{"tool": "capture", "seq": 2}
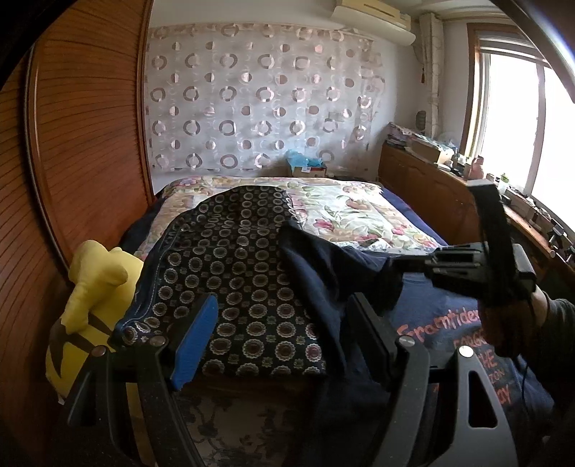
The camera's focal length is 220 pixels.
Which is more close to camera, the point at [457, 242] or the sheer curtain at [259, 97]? the point at [457, 242]
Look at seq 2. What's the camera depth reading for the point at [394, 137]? 1.85 m
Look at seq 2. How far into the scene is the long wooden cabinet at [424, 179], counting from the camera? 1.52 m
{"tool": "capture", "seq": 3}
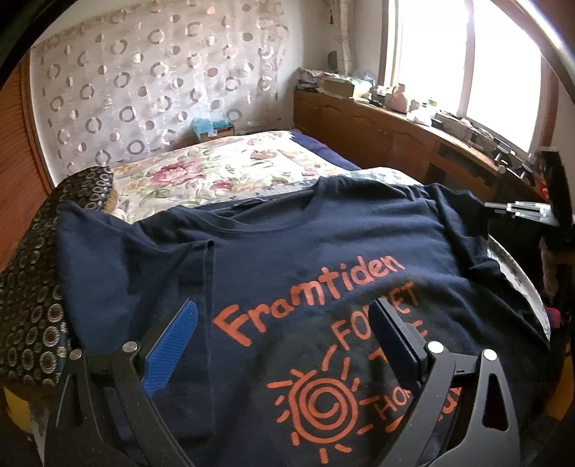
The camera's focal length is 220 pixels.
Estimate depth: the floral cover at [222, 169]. 0.96 m
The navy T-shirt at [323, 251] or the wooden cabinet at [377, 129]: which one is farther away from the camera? the wooden cabinet
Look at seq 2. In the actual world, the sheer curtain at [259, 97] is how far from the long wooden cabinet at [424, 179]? 1.55 m
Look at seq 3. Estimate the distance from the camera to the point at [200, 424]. 0.10 m
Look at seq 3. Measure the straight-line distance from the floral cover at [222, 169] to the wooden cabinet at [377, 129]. 1.07 m
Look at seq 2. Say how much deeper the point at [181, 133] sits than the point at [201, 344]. 1.55 m
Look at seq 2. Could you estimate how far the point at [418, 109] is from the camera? 1.77 m
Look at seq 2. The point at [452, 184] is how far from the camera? 1.24 m
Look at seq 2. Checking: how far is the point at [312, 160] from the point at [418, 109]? 1.43 m
